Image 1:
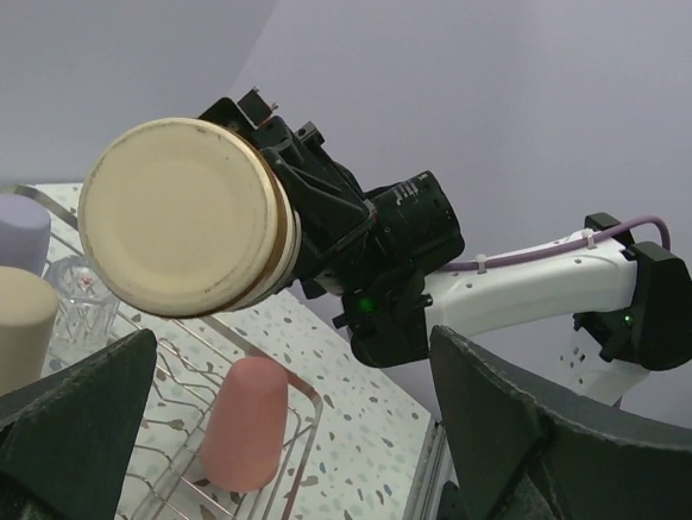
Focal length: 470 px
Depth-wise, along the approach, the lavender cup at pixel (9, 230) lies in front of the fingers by 21 cm.
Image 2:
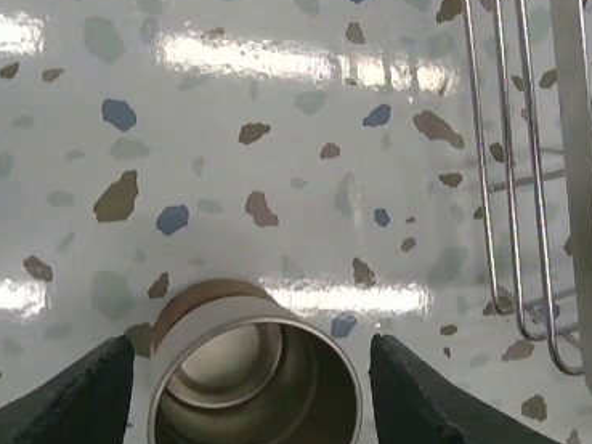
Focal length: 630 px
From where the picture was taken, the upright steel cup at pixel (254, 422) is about 29 cm away.
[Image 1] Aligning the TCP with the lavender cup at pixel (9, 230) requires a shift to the left.
